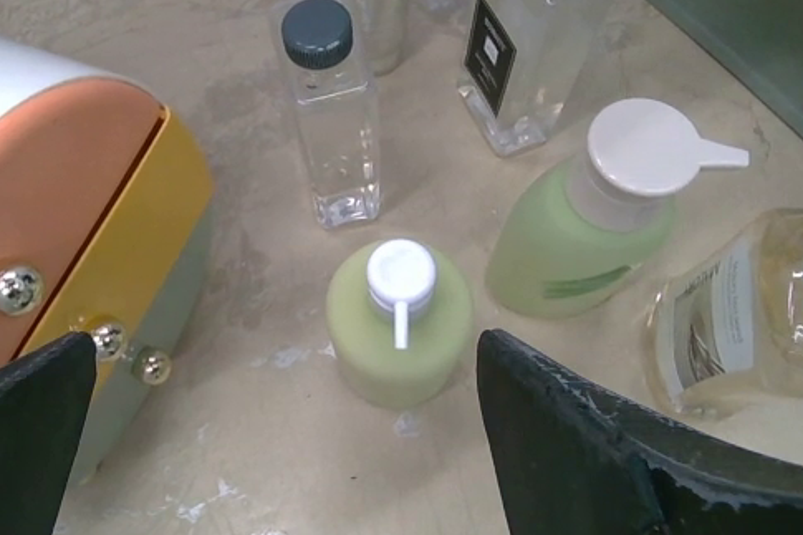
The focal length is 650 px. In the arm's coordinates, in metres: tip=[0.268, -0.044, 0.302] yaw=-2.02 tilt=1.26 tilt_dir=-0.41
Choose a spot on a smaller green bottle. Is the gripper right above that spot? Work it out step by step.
Smaller green bottle: pixel (398, 297)
Spot straight below the gripper: (351, 461)
Error right in the image ≈ 0.030 m
Error up in the image ≈ 0.052 m
Image right, in the arm's axes = (cos(yaw), sin(yaw)) = (cos(-2.02), sin(-2.02)) = (-0.434, -0.901)
Image up, in the arm's axes = (-sin(yaw), cos(yaw)) = (0.901, -0.434)
Move = error right × image right + error up × image up = 0.030 × (-0.434, -0.901) + 0.052 × (0.901, -0.434) = (0.034, -0.050) m
Goal = tip + move = (0.268, -0.044) + (0.034, -0.050) = (0.302, -0.094) m
Length of the move = √(0.034² + (-0.050)²) = 0.060 m
Lined up (within 0.02 m)? 0.060 ≥ 0.02, so no
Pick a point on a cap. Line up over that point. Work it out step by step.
Cap: pixel (317, 25)
Spot straight below the gripper: (351, 461)
Error right in the image ≈ -0.003 m
Error up in the image ≈ 0.188 m
Image right, in the arm's axes = (cos(yaw), sin(yaw)) = (cos(-2.02), sin(-2.02)) = (-0.434, -0.901)
Image up, in the arm's axes = (-sin(yaw), cos(yaw)) = (0.901, -0.434)
Move = error right × image right + error up × image up = -0.003 × (-0.434, -0.901) + 0.188 × (0.901, -0.434) = (0.171, -0.079) m
Goal = tip + move = (0.268, -0.044) + (0.171, -0.079) = (0.439, -0.123) m
Length of the move = √(0.171² + (-0.079)²) = 0.188 m
Lined up already (within 0.02 m)? 0.188 ≥ 0.02, so no
